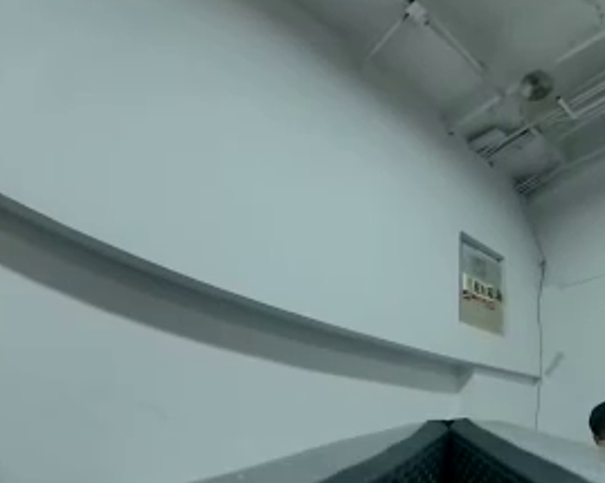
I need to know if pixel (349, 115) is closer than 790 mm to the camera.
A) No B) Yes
A) No
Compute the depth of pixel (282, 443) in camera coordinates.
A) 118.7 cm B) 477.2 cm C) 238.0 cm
A) 118.7 cm
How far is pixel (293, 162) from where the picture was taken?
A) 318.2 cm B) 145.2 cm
B) 145.2 cm
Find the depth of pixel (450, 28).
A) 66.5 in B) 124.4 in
A) 66.5 in
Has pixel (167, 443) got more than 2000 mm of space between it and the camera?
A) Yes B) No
B) No
